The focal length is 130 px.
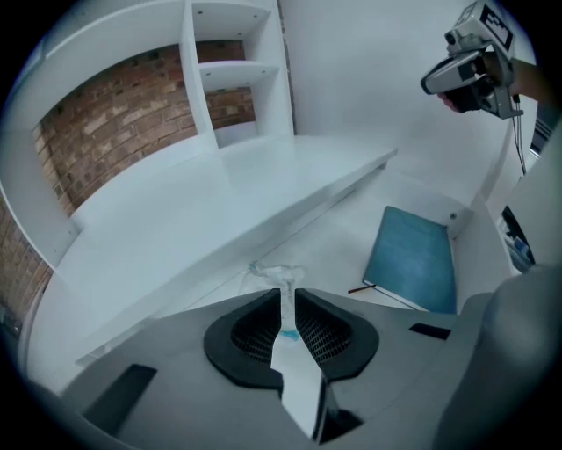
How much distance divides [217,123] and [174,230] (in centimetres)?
65.4

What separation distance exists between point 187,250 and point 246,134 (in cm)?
63.2

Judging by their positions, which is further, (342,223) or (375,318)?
(342,223)

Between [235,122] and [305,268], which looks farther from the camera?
[235,122]

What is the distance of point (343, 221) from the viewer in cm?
29.1

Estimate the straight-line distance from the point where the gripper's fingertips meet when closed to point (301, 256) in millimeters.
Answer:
136

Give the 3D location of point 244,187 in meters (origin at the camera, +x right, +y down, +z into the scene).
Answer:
(-0.047, -0.042, 0.148)

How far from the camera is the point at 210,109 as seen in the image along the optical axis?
0.445 meters

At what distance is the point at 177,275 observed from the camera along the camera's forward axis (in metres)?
0.073

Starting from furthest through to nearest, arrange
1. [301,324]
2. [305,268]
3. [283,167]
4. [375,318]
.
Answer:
[305,268] > [283,167] > [301,324] > [375,318]

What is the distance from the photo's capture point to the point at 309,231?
0.284 metres

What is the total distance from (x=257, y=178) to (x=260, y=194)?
4.2 cm

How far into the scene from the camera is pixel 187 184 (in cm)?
19.1

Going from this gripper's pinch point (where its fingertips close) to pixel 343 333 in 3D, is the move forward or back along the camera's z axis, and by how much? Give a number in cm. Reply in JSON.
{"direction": "back", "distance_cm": 5.1}

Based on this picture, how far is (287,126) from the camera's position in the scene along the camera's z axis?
1.375ft

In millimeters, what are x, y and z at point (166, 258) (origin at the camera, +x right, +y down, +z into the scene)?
(-93, 28, 82)

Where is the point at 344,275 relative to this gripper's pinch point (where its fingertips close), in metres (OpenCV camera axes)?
(0.092, 0.034, 0.094)

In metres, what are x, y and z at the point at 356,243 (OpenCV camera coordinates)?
(0.142, 0.039, 0.245)

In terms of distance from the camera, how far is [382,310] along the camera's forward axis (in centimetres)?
6.0

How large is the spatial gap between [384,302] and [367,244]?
0.114m

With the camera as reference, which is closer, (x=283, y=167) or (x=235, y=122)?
(x=283, y=167)

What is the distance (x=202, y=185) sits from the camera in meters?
0.174

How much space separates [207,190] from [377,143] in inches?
27.81

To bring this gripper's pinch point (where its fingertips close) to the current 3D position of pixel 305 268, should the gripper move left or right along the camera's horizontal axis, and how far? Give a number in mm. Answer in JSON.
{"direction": "right", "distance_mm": 28}

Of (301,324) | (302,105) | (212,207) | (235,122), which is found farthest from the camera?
(302,105)

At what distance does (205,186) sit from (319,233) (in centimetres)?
22.8

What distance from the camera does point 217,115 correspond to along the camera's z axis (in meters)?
0.479
